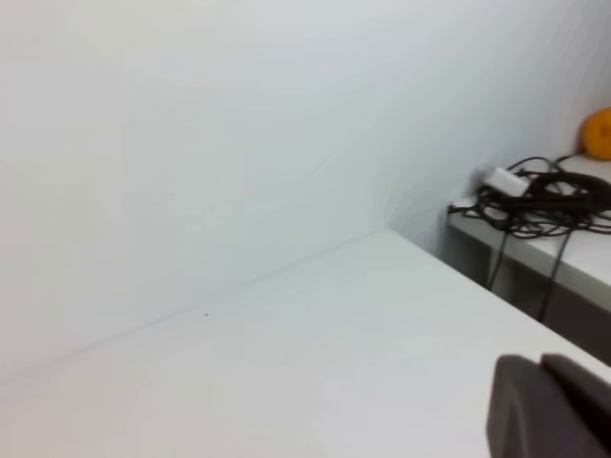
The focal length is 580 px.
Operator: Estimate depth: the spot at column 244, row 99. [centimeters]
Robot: 59 cm
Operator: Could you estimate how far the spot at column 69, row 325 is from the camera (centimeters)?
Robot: 61 cm
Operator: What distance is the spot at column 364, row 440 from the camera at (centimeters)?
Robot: 52 cm
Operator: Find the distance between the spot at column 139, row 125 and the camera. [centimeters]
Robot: 54 cm
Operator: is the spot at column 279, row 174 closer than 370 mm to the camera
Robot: no
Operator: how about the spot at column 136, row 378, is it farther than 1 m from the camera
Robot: no
